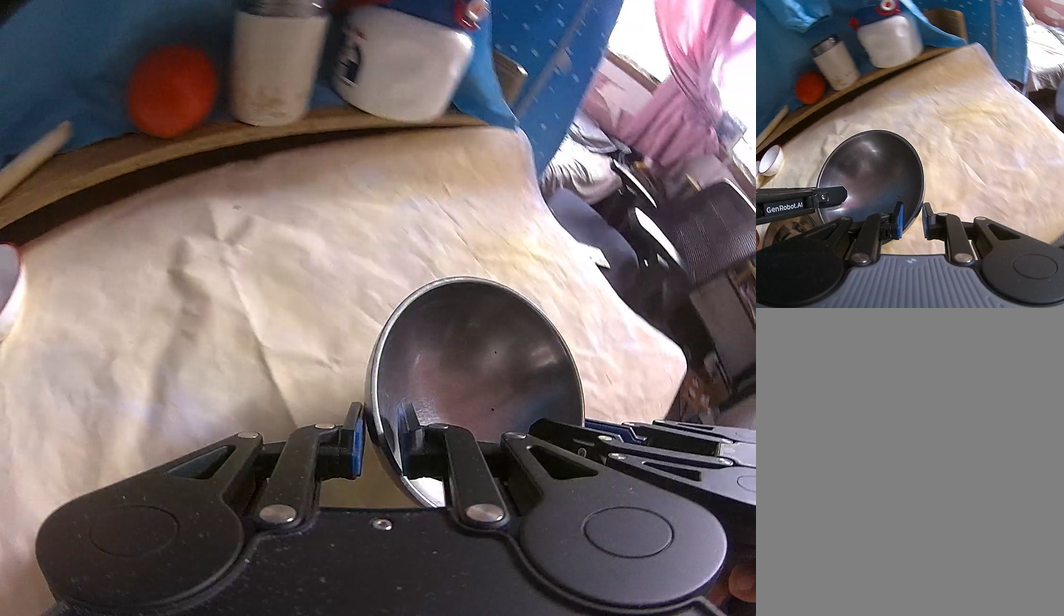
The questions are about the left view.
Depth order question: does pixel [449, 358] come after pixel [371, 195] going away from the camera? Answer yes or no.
No

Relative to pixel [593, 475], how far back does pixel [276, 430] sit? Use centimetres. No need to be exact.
Around 13 centimeters

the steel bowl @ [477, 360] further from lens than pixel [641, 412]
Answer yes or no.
No

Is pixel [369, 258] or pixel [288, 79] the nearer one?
Pixel [288, 79]

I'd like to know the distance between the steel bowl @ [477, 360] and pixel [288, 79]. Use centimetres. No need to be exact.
Around 26 centimeters

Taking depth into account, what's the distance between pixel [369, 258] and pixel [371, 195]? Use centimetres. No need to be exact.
Around 9 centimeters

